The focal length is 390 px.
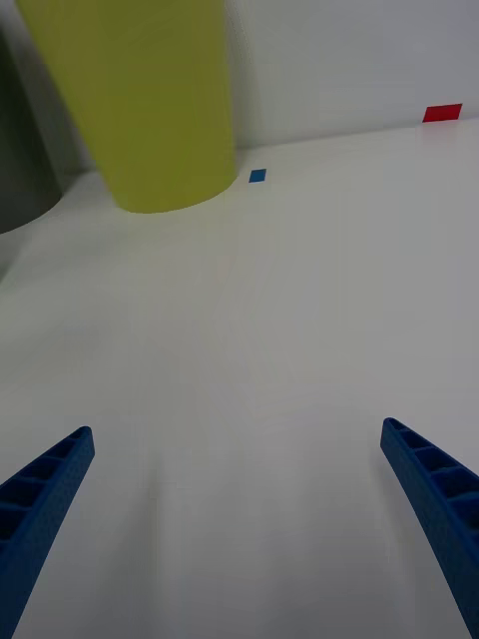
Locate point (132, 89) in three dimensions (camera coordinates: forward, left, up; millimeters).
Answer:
(351, 96, 209)

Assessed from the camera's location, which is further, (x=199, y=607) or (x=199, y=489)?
(x=199, y=489)

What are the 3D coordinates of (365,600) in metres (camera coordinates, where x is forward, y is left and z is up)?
(0.148, -0.049, -0.107)

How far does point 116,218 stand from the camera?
0.447 m

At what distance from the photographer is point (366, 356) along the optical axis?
0.238m

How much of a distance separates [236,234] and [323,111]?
10.76 inches

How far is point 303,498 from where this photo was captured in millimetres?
181

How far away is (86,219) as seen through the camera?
461 mm

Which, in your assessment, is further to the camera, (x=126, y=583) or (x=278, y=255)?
(x=278, y=255)

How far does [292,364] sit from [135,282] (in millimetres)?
170

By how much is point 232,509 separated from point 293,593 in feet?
0.141

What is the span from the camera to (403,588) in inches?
5.88

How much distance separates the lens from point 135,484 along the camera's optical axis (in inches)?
7.84

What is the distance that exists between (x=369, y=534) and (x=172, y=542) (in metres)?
0.087

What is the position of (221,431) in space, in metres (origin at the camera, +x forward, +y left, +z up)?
(0.215, 0.009, -0.061)

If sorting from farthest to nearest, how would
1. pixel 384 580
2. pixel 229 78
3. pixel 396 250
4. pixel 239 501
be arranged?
pixel 229 78 → pixel 396 250 → pixel 239 501 → pixel 384 580

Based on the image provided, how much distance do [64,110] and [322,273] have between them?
458 mm

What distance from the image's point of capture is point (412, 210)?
1.177 feet

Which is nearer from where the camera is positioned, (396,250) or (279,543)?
(279,543)

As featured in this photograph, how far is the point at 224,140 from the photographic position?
0.429 m

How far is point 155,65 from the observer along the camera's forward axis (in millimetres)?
342

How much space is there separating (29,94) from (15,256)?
0.854ft

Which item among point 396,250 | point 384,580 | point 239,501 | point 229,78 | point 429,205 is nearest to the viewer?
point 384,580
